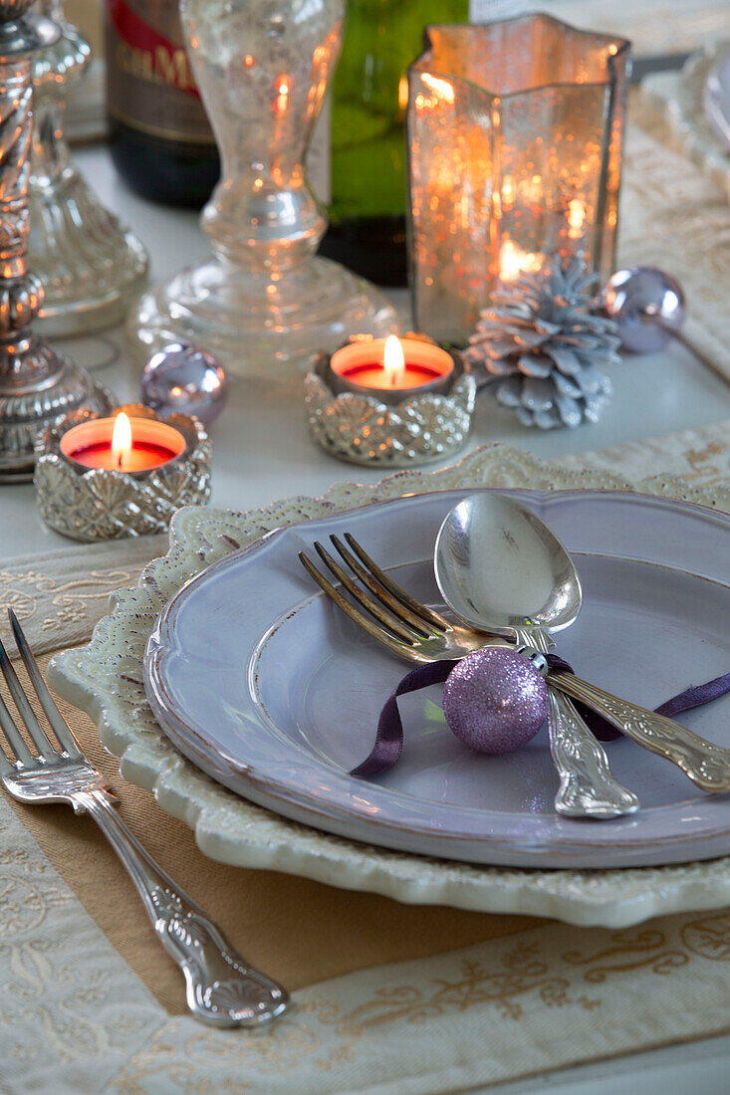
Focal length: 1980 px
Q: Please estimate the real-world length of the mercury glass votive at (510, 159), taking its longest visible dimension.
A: 11.5 cm.
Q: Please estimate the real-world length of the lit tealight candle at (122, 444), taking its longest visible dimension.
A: 3.8 cm.
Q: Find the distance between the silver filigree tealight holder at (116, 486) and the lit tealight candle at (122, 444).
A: 1.8 cm.
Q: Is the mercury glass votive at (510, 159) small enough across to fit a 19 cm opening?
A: Yes.
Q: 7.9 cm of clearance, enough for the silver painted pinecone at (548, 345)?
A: Yes.
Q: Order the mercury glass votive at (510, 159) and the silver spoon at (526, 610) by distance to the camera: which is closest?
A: The silver spoon.
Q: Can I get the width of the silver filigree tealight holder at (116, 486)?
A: 5.2 cm.
